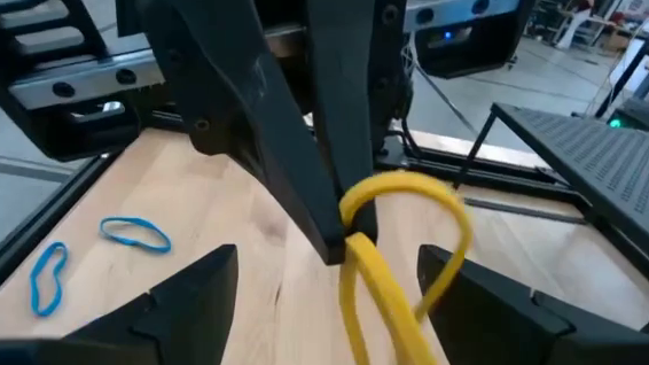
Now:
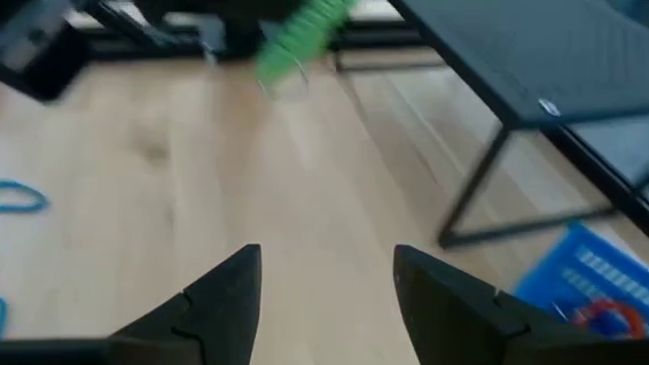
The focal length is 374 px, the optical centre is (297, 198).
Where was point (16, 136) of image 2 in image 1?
[160, 186]
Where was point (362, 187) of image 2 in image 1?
hidden
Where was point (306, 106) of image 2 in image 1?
[419, 224]
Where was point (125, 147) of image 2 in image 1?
[248, 219]
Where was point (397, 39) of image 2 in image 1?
[511, 184]
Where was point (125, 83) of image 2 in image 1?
hidden
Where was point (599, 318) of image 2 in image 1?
out of view
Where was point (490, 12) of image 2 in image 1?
[641, 175]
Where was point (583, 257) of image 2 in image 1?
out of view
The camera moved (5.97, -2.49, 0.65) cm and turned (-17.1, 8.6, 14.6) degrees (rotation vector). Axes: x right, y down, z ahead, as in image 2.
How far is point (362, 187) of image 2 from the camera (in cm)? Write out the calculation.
Match in image 1: hidden, so can't triangulate
Depth by eye ≈ 40.2 cm
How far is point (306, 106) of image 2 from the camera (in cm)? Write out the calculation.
Match in image 1: (419, 224)
Lens distortion: small
Corrected for the turn = (419, 224) rotated by (17.1, -8.6, -14.6) degrees = (351, 88)
Parallax in x = 351 - 306 = 45 px
Pixels from centre = 351 - 297 = 54 px
Depth = (focal length * move right - pixels from centre * move ahead) / parallax = (374 * 5.97 - 54 * 0.65) / 45 = (2232.78 - 35.1) / 45 = 2197.68 / 45 = 48.8 cm
